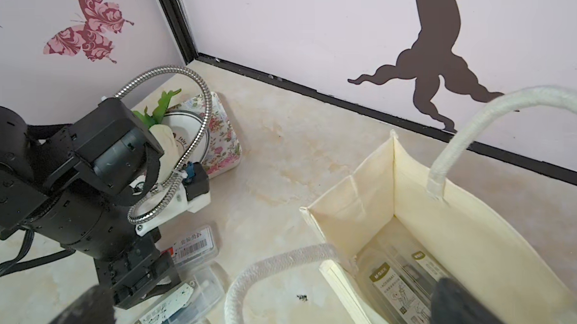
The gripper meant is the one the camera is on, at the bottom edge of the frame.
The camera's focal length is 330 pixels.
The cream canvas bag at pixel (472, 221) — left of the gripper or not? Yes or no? No
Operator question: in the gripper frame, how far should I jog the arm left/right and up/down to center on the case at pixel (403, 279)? To line the gripper up with the case at pixel (403, 279) in its own frame, it should move 13.4 cm right and 20.2 cm down.
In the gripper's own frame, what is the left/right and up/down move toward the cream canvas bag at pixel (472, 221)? It's 16.5 cm right and 10.6 cm down in the gripper's frame.
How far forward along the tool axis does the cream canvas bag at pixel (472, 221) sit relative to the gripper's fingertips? 14.6 cm ahead.
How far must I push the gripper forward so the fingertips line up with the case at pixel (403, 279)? 16.9 cm.
